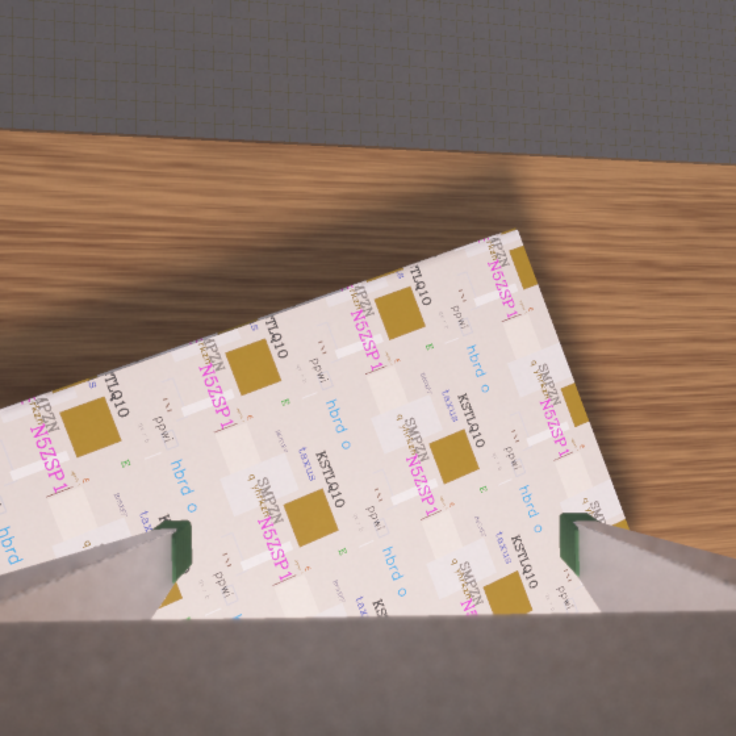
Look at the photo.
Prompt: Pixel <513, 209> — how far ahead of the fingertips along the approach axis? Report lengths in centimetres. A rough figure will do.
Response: 10 centimetres

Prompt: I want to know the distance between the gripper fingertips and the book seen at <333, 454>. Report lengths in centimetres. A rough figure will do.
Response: 6 centimetres

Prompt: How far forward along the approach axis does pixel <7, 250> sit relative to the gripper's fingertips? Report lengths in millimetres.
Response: 61 millimetres

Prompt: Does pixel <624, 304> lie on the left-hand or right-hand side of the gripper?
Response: Right

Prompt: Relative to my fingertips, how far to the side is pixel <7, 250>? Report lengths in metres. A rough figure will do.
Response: 0.14 metres left

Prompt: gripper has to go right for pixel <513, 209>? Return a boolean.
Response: True

